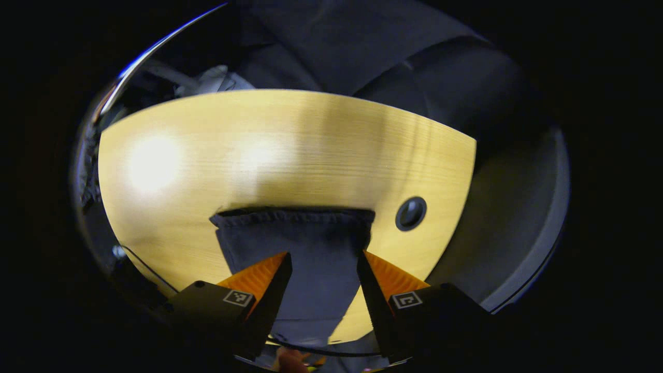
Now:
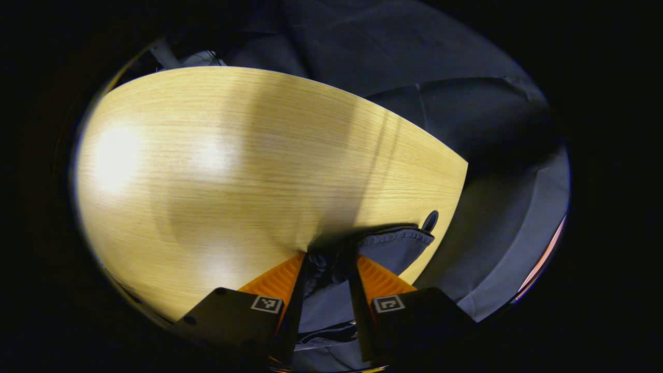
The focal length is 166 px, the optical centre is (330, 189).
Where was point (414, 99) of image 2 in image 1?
[412, 80]
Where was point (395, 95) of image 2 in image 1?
[392, 80]
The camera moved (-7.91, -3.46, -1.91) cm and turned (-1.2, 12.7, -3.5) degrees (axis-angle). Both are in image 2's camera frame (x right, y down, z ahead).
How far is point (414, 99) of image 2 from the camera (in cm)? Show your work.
In image 1: (412, 80)
Lens distortion: too large to triangulate
Estimated depth ≈ 38.1 cm
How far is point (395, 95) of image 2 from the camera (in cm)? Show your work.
In image 1: (392, 80)
Lens distortion: too large to triangulate
Estimated depth ≈ 41.2 cm
